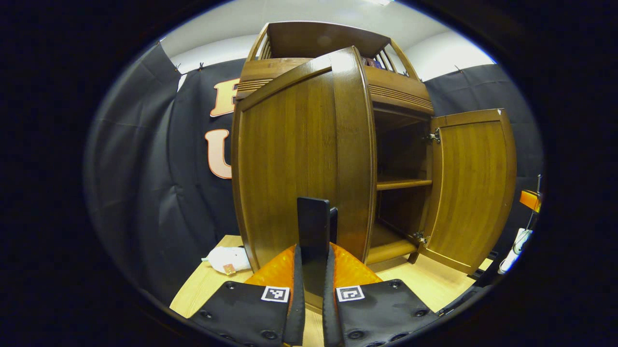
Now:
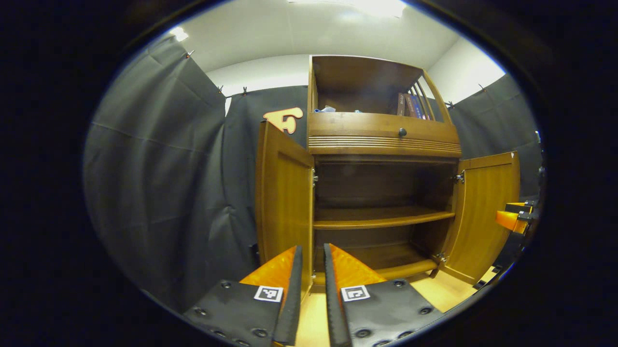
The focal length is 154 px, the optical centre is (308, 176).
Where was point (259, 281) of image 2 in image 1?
on the gripper
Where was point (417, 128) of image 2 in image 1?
[380, 77]
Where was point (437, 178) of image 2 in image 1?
[406, 142]
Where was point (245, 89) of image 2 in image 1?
[201, 65]
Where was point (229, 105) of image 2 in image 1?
[183, 81]
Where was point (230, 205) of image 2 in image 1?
[176, 184]
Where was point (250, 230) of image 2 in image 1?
[200, 213]
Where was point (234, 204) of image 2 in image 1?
[181, 182]
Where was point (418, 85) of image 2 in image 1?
[385, 52]
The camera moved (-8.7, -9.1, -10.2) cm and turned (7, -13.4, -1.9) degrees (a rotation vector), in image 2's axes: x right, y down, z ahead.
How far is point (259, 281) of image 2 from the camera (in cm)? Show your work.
Same point in image 1: it moves with the camera, so can't triangulate
Depth: about 7.3 cm
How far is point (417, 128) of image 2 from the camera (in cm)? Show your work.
Same point in image 1: (380, 77)
Lens distortion: too large to triangulate
Depth: about 39.9 cm
